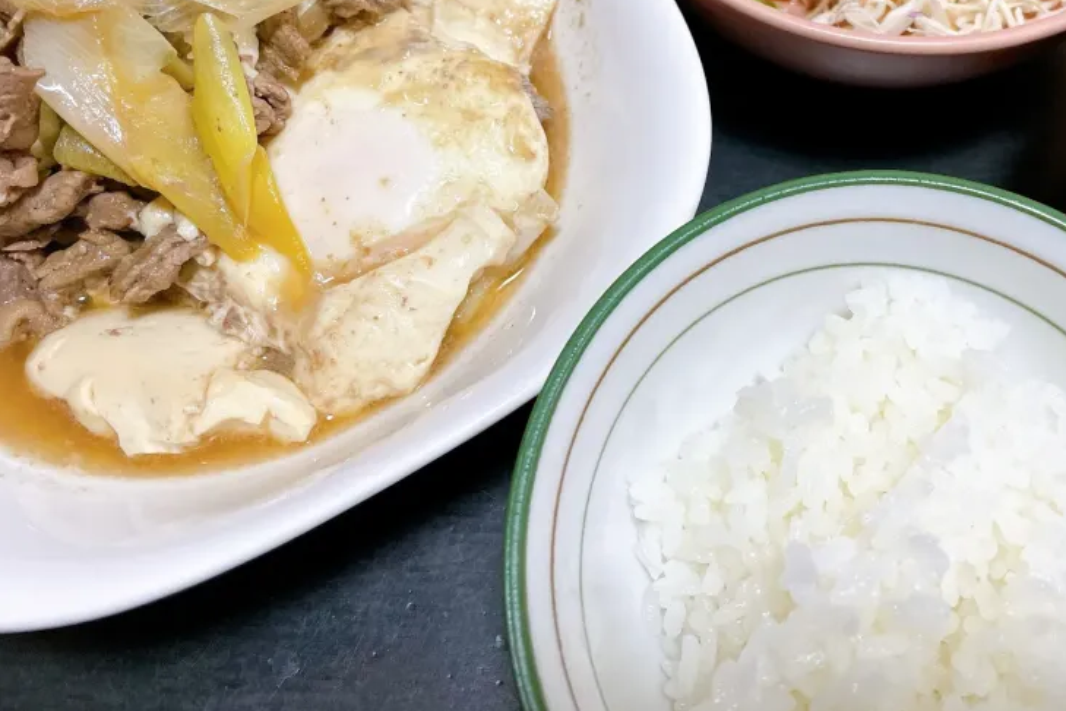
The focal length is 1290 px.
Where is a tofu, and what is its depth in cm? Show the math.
Location: (164, 382)
Edges: (29, 356), (313, 411)
Apparent size = √((313 - 29)² + (411 - 356)²) = 289 px
Real size ≈ 5.0 cm
Distance = focal length × real size / apparent size = 1290 × 5.0 / 289 = 22.3 cm
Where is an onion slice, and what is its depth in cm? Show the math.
Location: (133, 113)
Edges: (43, 16), (250, 256)
Apparent size = √((250 - 43)² + (256 - 16)²) = 317 px
Real size ≈ 5.6 cm
Distance = focal length × real size / apparent size = 1290 × 5.6 / 317 = 22.8 cm
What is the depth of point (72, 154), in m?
0.229
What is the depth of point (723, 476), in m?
0.197
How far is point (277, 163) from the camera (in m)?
0.240
